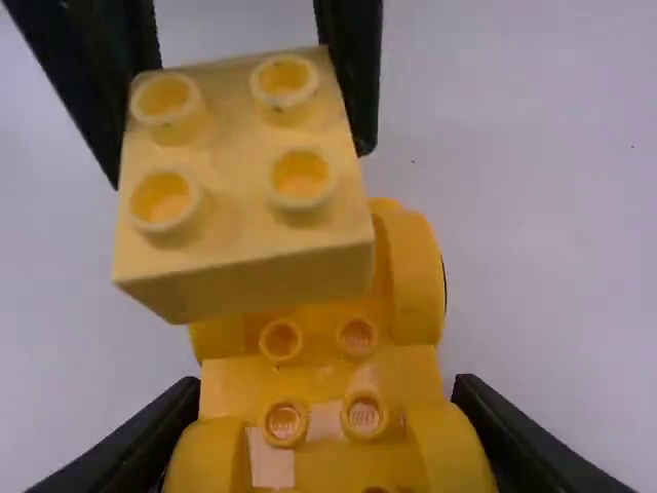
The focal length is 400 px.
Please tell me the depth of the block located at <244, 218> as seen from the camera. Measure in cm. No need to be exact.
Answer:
5cm
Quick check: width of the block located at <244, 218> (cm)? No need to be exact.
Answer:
3cm
